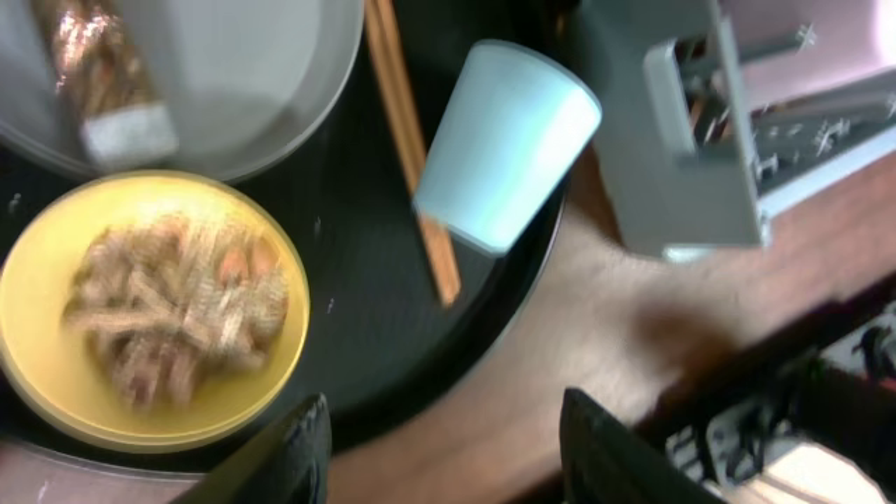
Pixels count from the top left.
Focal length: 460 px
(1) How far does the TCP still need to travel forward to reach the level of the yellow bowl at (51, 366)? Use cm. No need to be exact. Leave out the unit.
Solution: 8
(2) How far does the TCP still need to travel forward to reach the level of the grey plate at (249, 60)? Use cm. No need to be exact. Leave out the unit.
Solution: 18
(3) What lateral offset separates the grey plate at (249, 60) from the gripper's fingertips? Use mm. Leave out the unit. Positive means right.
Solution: -104
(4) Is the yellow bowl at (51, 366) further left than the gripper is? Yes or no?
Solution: yes
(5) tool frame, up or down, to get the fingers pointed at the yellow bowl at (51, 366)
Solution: down
